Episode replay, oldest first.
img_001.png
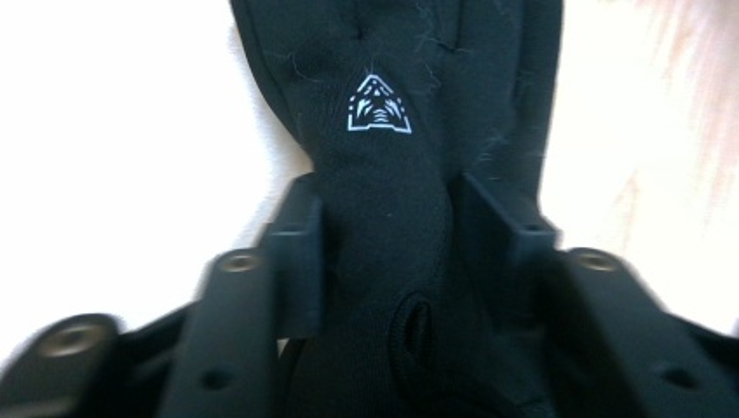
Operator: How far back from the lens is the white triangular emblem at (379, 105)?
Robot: 3.6 inches
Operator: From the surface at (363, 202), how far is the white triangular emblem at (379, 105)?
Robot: 1.0 inches
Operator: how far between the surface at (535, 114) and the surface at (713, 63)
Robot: 4.2 inches
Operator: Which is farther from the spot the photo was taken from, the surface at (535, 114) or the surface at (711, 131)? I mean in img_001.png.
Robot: the surface at (711, 131)
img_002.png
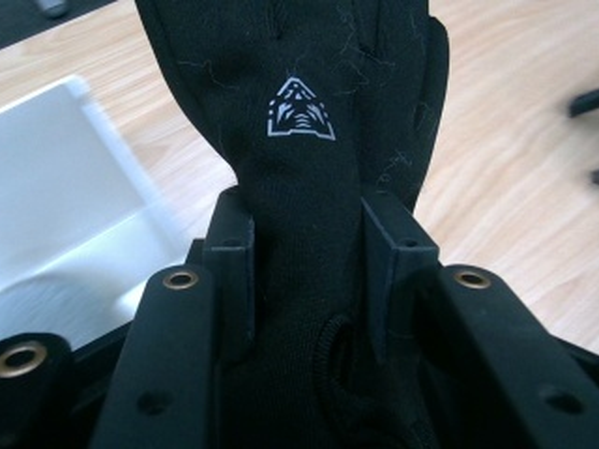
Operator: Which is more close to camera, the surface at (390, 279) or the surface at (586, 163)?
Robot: the surface at (390, 279)
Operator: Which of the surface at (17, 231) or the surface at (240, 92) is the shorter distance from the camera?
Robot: the surface at (240, 92)
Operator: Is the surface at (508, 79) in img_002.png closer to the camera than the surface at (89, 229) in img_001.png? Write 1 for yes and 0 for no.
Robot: 0
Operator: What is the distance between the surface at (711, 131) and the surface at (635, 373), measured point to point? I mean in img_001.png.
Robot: 5.8 inches
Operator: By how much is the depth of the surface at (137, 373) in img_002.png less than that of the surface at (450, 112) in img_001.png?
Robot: 1.9 inches
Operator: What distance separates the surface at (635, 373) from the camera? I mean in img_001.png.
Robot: 2.0 inches
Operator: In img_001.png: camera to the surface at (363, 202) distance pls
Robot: 3.5 inches
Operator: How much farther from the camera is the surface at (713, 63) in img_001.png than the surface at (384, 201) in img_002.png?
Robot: 1.9 inches
